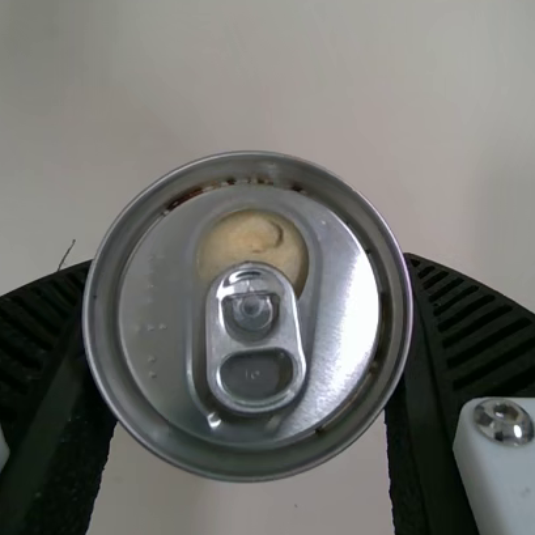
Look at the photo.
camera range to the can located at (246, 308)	9 centimeters
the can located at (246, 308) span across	6 centimeters
